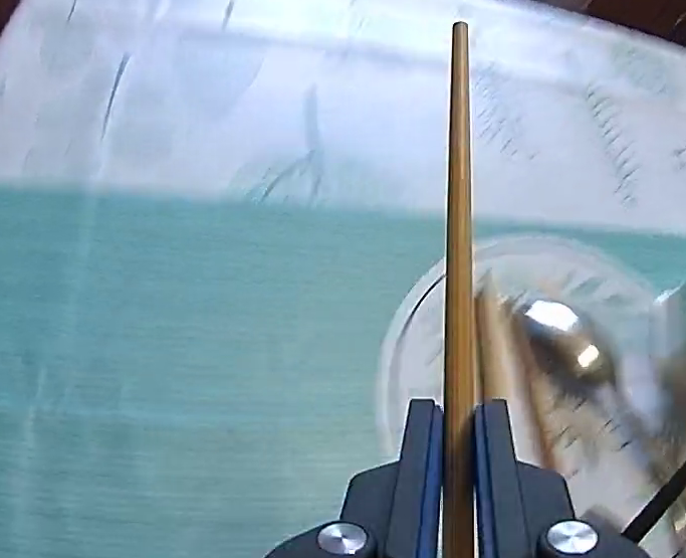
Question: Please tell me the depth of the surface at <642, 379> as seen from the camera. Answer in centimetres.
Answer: 29.4 centimetres.

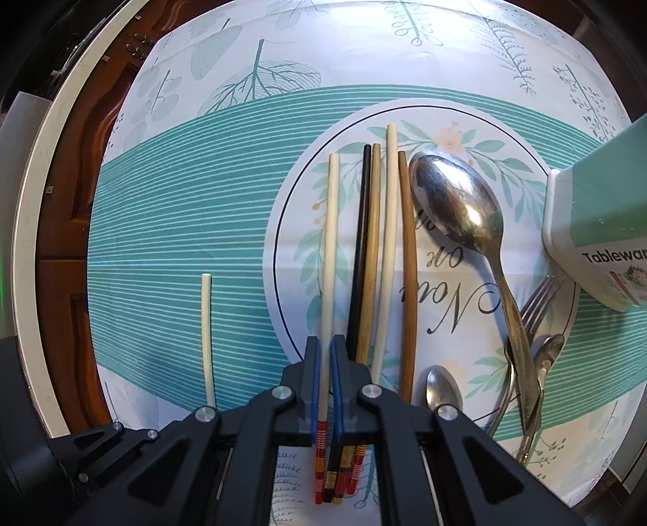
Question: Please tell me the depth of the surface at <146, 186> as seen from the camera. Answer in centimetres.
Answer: 15.5 centimetres.

